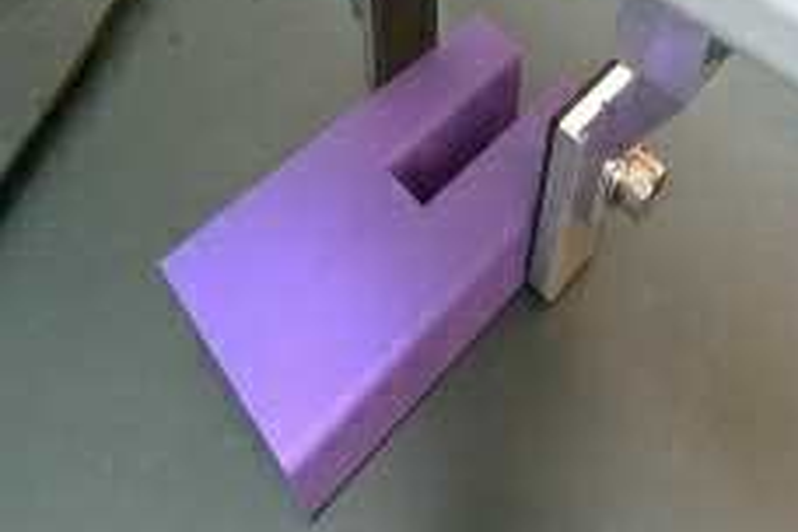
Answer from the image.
physical length of the purple block (inches) = 4
